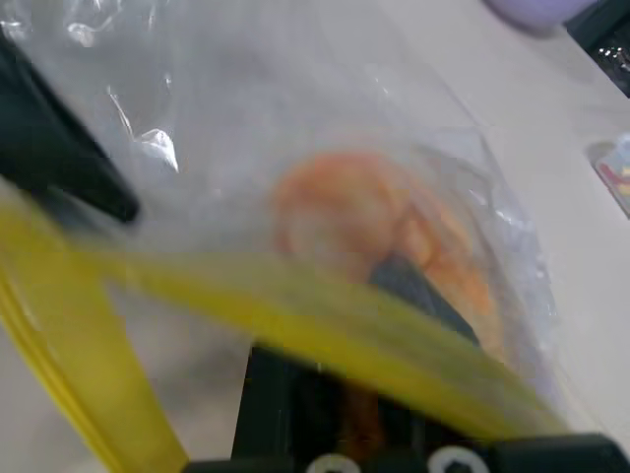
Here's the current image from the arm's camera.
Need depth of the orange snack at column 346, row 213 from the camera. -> ~139mm
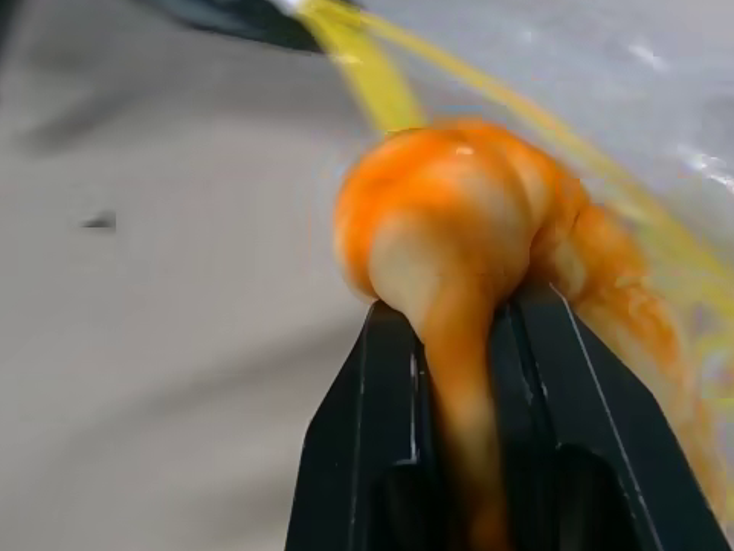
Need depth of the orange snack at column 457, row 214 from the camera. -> ~73mm
